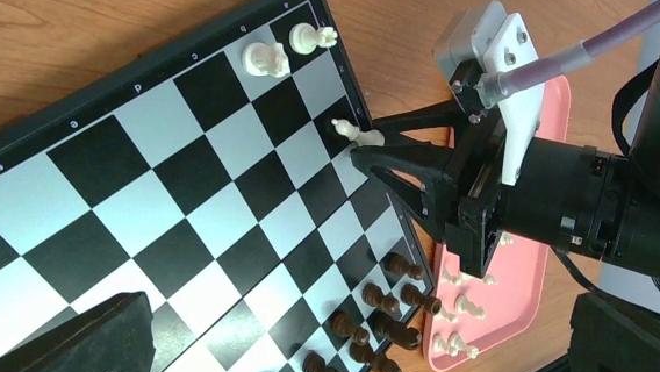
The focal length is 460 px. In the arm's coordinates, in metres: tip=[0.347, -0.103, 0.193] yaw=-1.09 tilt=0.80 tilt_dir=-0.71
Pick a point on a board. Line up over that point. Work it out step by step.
Board: pixel (195, 183)
Going straight down, the gripper lands at: (122, 188)
Gap right in the image ≈ 0.035 m
Gap up in the image ≈ -0.002 m
Image right, in the arm's axes = (cos(yaw), sin(yaw)) = (cos(-1.09), sin(-1.09)) = (0.462, -0.887)
Image up, in the arm's axes = (-sin(yaw), cos(yaw)) = (0.887, 0.462)
Move = gap right * image right + gap up * image up = 0.035 * (0.462, -0.887) + (-0.002) * (0.887, 0.462) = (0.014, -0.032) m
Goal = tip + move = (0.347, -0.103) + (0.014, -0.032) = (0.361, -0.135) m
Distance to move = sqrt(0.014^2 + (-0.032)^2) = 0.035 m
Lined up to begin with (within 0.02 m)? 0.035 >= 0.02, so no
